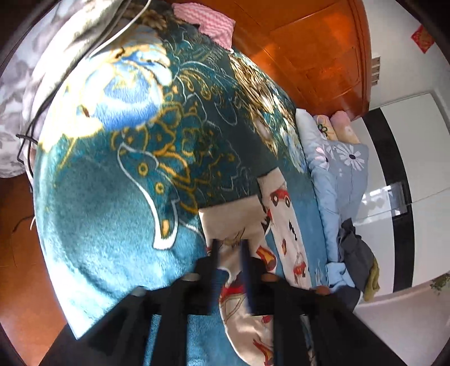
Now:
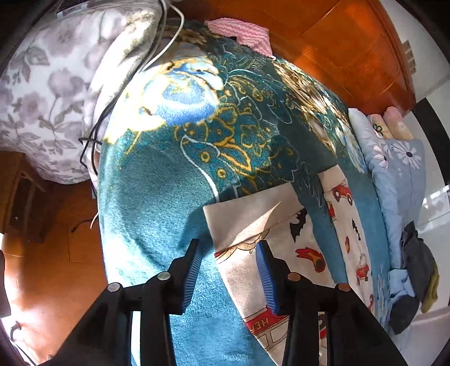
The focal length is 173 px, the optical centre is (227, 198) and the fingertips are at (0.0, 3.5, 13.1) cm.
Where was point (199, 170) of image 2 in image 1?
[137, 185]
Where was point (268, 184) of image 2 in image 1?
[207, 195]
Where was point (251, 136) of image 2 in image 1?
[192, 142]
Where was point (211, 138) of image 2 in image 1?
[151, 146]
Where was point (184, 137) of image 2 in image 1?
[121, 145]
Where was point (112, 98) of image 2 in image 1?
[51, 89]
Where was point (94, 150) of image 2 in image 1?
[31, 148]
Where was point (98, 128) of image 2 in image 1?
[35, 125]
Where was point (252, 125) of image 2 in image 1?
[195, 128]
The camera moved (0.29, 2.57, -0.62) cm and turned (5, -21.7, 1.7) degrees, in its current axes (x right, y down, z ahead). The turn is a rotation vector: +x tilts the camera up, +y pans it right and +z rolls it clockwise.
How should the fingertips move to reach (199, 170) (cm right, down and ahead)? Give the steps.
Same point in image 1: (137, 185)
Lens distortion: significant, but it mostly cancels in the depth
Without the rotation = (137, 185) rotated by (-5, 21.7, -1.7) degrees = (210, 202)
Parallax in y = 202 − 170 = 32 px
Pixels from centre = 202 − 198 = 4 px
Depth = (focal length × move down − pixels from centre × move ahead) ÷ parallax = (173 × 2.57 − 4 × (-0.62)) ÷ 32 = (444.61 − (-2.48)) ÷ 32 = 447.09 ÷ 32 = 14.0 cm
Right of the camera = (x − centre x) × depth ÷ focal length = (199 − 227) × 14.0 ÷ 173 = -2.3 cm
Down from the camera = (y − centre y) × depth ÷ focal length = (170 − 198) × 14.0 ÷ 173 = -2.3 cm
From the fingertips = (right, down, depth) − fingertips = (-2.3, -2.3, 14.0) − (0.0, 3.5, 13.1) = (-2.3, -5.8, 0.9) cm
Between the fingers? no
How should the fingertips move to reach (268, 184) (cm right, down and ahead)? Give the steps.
Same point in image 1: (207, 195)
Lens distortion: small
Without the rotation = (207, 195) rotated by (-5, 21.7, -1.7) degrees = (274, 210)
Parallax in y = 210 − 184 = 26 px
Pixels from centre = 210 − 198 = 12 px
Depth = (focal length × move down − pixels from centre × move ahead) ÷ parallax = (173 × 2.57 − 12 × (-0.62)) ÷ 26 = (444.61 − (-7.44)) ÷ 26 = 452.05 ÷ 26 = 17.4 cm
Right of the camera = (x − centre x) × depth ÷ focal length = (268 − 227) × 17.4 ÷ 173 = 4.1 cm
Down from the camera = (y − centre y) × depth ÷ focal length = (184 − 198) × 17.4 ÷ 173 = -1.4 cm
From the fingertips = (right, down, depth) − fingertips = (4.1, -1.4, 17.4) − (0.0, 3.5, 13.1) = (4.1, -4.9, 4.3) cm
Between the fingers? no
